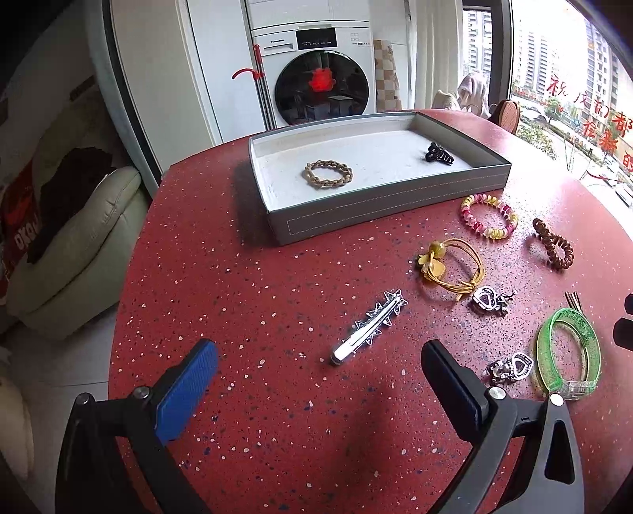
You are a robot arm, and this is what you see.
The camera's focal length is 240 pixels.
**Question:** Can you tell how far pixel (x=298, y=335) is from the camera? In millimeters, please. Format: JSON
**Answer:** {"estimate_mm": 151}

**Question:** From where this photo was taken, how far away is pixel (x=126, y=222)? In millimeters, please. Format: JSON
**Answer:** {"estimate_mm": 642}

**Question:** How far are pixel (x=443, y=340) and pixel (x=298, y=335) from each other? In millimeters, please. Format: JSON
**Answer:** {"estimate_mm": 93}

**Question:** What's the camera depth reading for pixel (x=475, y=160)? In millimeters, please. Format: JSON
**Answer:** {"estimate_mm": 263}

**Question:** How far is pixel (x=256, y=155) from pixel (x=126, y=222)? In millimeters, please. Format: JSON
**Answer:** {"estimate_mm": 660}

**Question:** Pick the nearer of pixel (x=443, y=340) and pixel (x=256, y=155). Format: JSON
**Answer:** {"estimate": "pixel (x=443, y=340)"}

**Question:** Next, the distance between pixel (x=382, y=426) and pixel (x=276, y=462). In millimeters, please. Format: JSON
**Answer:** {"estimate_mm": 62}

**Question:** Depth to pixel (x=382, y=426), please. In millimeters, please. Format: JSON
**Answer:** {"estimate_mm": 109}

